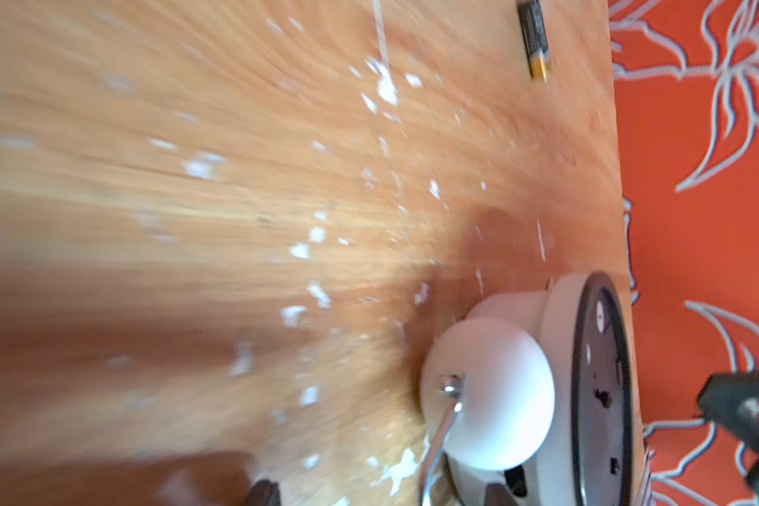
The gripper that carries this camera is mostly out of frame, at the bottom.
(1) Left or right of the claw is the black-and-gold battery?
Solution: right
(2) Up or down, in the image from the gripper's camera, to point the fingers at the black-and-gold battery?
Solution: up
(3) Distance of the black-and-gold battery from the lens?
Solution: 27.4cm
